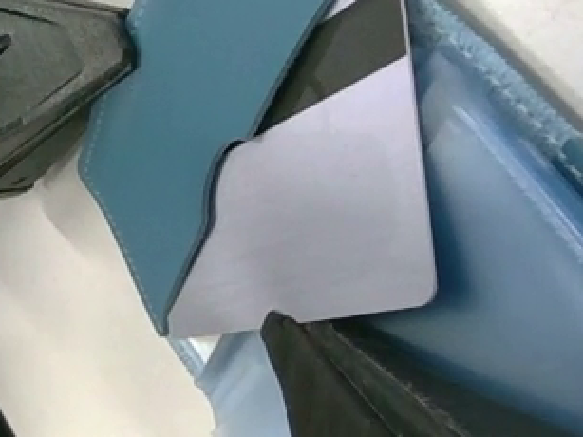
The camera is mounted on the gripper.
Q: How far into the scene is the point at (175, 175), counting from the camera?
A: 18.0 centimetres
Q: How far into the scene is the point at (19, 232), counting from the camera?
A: 29.9 centimetres
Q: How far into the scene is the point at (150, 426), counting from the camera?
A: 22.9 centimetres
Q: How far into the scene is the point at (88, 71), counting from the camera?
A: 19.5 centimetres
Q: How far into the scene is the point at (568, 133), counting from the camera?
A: 11.9 centimetres
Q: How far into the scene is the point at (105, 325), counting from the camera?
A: 24.7 centimetres
